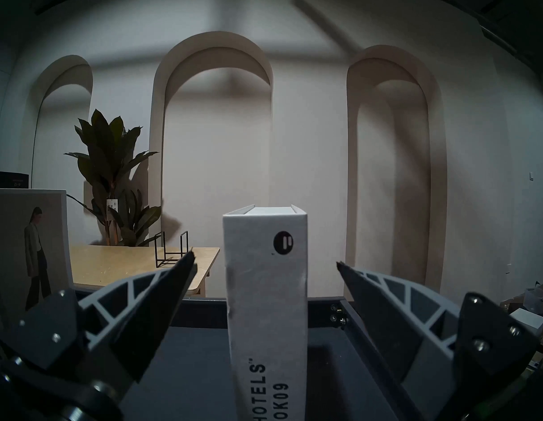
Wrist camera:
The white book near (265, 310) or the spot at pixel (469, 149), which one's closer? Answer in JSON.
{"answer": "white book near (265, 310)"}
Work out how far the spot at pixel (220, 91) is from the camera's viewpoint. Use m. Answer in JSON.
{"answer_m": 1.54}
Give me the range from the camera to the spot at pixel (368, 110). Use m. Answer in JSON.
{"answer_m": 1.62}
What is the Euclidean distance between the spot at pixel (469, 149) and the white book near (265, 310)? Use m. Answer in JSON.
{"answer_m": 2.17}
